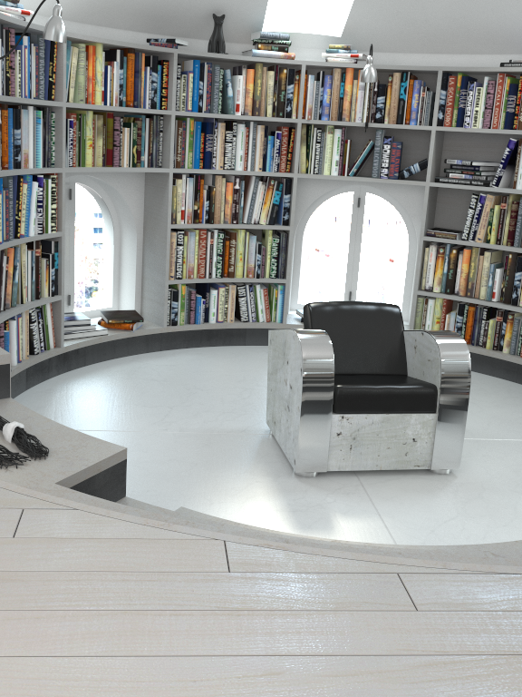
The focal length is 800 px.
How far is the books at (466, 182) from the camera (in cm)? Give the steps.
Opposite edges: (434, 180), (490, 183)
Real size ~ 39.2 cm
Size in pixels = sqrt((490 - 434)**2 + (183 - 180)**2) = 56 px
Depth = focal length * real size / size in pixels = 800 * 39.2 / 56 = 560.0 cm
